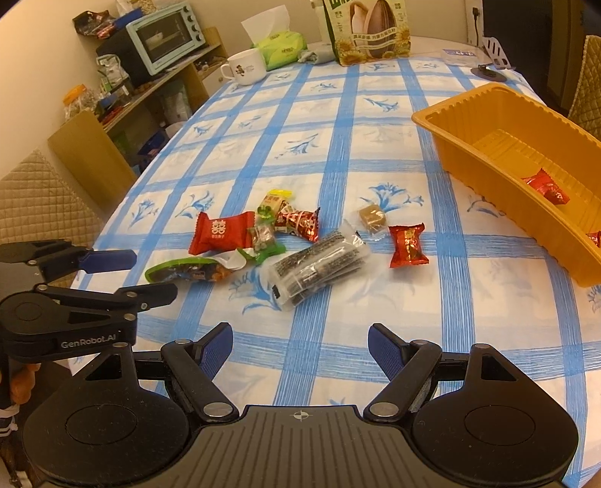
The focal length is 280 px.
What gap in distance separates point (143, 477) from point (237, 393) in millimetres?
187

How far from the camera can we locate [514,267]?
201 millimetres

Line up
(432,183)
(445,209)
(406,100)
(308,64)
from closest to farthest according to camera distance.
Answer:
(445,209), (432,183), (406,100), (308,64)

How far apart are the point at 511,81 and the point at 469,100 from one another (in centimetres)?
35.0

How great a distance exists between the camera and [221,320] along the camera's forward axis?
0.243 meters

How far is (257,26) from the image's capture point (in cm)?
59.7

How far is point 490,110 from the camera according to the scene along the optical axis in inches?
11.56

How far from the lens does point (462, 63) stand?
18.81 inches

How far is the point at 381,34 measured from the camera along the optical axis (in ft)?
1.655

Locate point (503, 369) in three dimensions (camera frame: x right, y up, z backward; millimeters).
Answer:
(62, -37, -64)

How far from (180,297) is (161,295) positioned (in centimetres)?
8.4

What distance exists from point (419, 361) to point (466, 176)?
0.252 meters

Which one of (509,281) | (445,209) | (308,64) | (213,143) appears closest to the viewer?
(509,281)

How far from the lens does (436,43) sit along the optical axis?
619 mm

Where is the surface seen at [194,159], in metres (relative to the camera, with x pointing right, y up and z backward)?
(-0.179, 0.146, -0.445)

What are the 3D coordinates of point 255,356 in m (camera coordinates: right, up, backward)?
(-0.036, -0.091, -0.216)

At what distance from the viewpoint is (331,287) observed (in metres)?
0.237

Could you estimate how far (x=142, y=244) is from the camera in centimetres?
34.5

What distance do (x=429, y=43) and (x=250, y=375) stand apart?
91.9cm

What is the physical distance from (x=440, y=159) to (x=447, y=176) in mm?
21

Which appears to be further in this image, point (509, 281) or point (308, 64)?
point (308, 64)

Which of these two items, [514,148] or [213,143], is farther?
[213,143]

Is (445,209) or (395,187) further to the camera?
(395,187)
